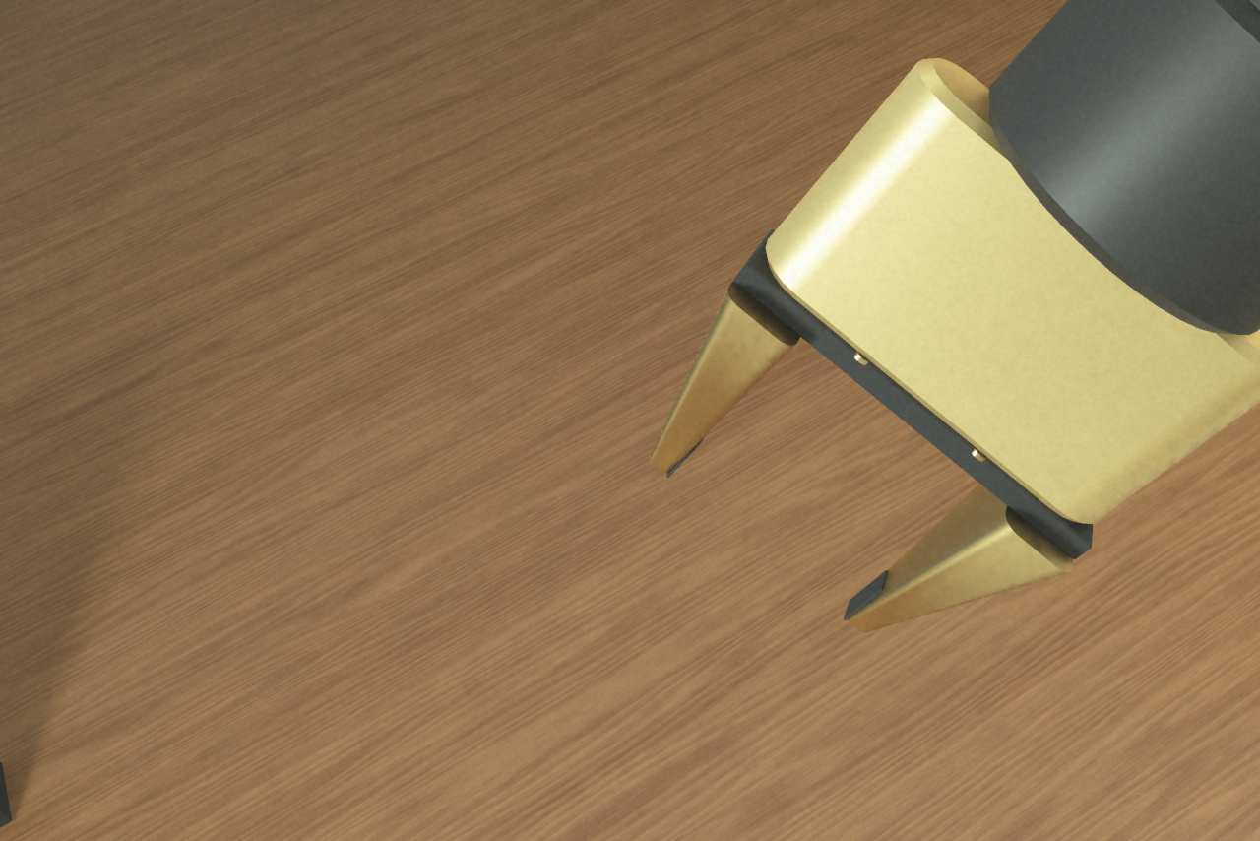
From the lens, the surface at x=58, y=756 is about 1.4 metres away.
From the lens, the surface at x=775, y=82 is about 2.2 metres away.
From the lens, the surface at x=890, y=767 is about 1.2 metres away.
